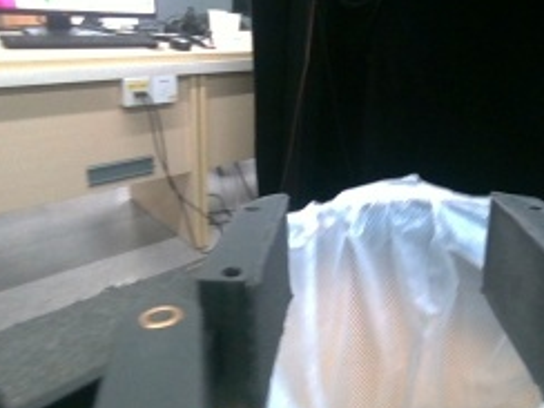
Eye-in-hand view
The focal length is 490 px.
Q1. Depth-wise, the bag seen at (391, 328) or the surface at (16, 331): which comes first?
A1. The bag seen at (391, 328) is nearer the lens.

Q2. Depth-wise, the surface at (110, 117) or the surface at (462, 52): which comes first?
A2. The surface at (462, 52) is nearer the lens.

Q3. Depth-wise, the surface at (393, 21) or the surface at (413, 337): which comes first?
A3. The surface at (413, 337) is nearer the lens.

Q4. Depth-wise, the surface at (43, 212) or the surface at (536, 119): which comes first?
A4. The surface at (536, 119) is nearer the lens.

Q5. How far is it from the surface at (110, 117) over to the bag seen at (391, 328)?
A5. It's about 1.37 m.

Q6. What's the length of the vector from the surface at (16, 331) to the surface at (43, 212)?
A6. ~0.79 m

